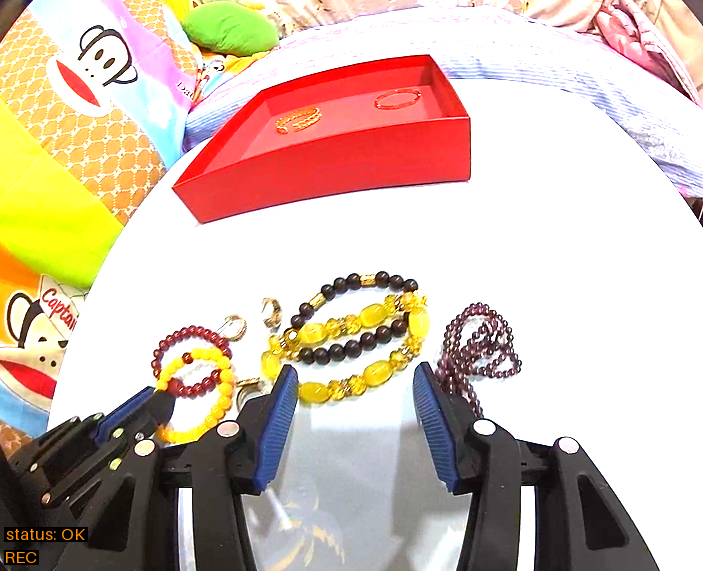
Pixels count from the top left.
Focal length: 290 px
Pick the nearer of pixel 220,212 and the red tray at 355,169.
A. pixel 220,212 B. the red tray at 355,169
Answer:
B.
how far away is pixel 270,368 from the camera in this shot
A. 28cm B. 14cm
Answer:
B.
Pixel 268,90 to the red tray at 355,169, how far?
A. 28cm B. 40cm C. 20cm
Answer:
A.
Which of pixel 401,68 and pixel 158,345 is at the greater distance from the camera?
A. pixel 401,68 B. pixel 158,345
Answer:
A.
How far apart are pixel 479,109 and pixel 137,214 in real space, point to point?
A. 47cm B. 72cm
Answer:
A.
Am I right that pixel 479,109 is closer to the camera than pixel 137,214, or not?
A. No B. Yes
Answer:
B.
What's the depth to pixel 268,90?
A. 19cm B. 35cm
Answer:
B.
